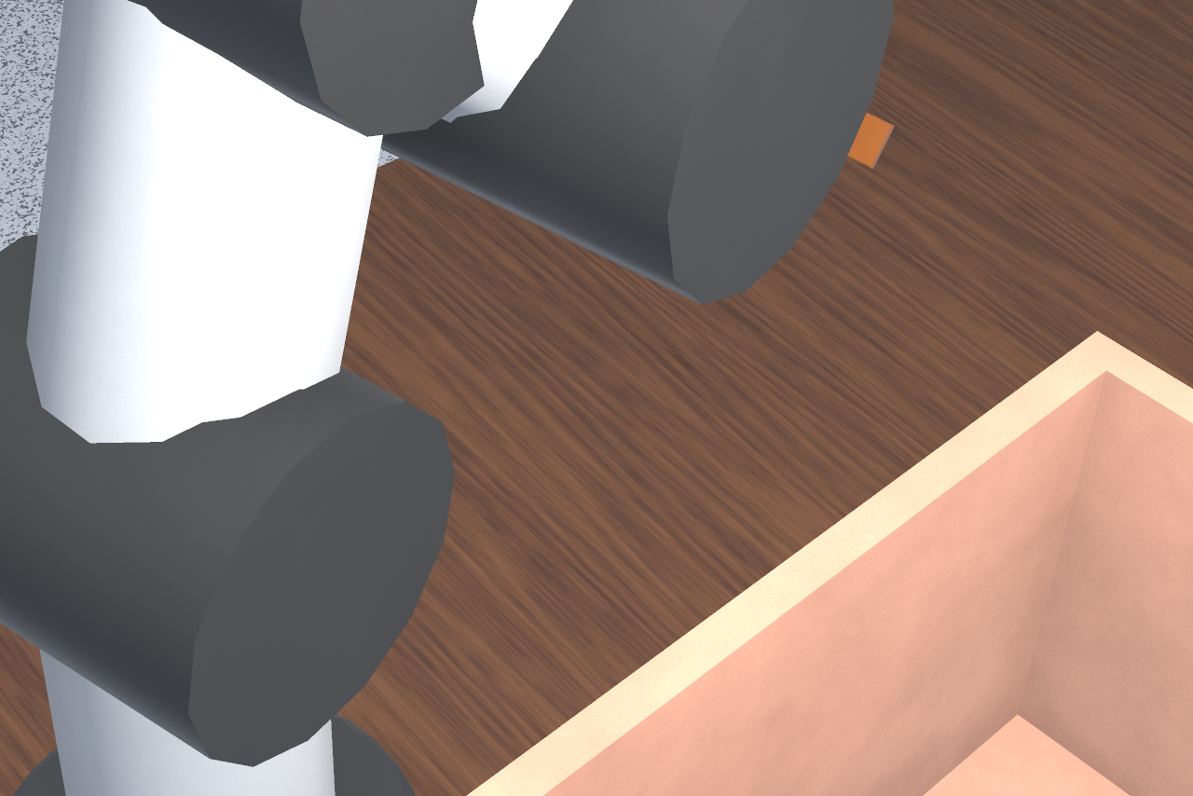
[request] camera distance: the spot at (x=1097, y=170) less than the spot at (x=933, y=733)?
[reply] No
[request] camera distance: the spot at (x=682, y=166) less than the spot at (x=905, y=319)?
[reply] Yes
[request] camera distance: the spot at (x=823, y=377) less than the spot at (x=107, y=471)?
[reply] No
[request] Tell me how far into the scene the spot at (x=468, y=763) sits, measured from the camera.
[reply] 815 millimeters
[request] How much is the distance from the spot at (x=933, y=733) to the spot at (x=468, y=763)?
[reply] 162 millimeters
